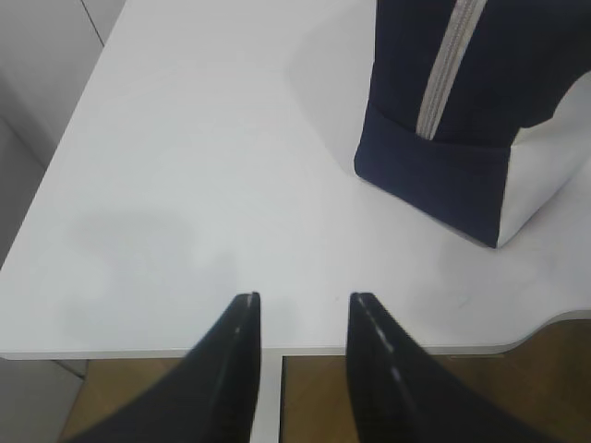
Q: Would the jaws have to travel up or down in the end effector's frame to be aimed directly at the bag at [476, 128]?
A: up
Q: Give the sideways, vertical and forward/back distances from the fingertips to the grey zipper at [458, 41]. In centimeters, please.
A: right: 7.6 cm, up: 7.1 cm, forward: 13.9 cm
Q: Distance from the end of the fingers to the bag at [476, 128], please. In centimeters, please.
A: 18.7 cm
